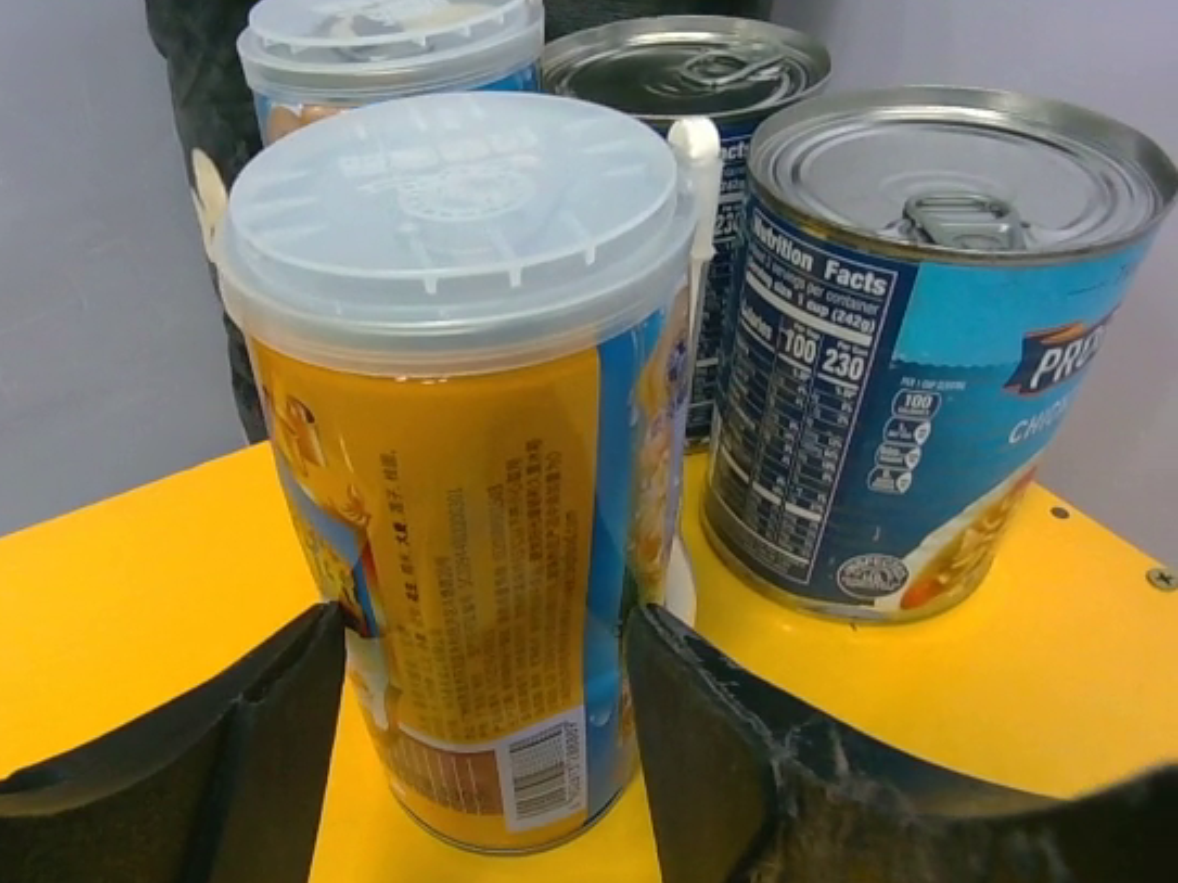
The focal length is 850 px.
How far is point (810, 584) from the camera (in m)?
0.228
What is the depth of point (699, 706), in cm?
10.0
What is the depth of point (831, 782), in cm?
7.3
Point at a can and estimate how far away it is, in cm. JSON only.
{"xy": [949, 239], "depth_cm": 16.7}
